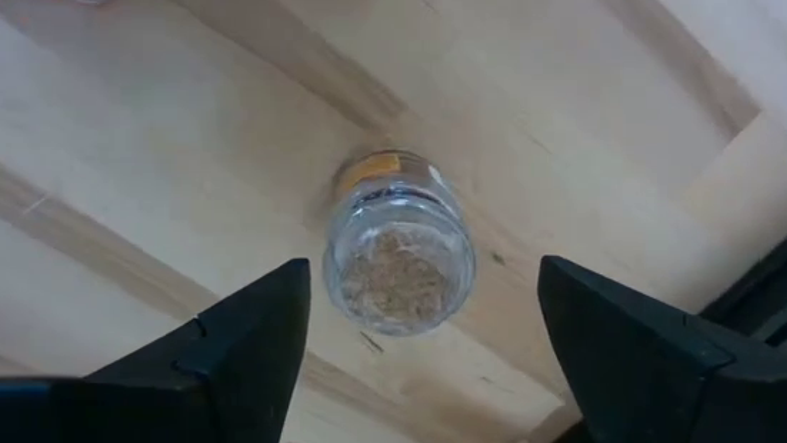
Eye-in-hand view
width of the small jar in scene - 0.036 m.
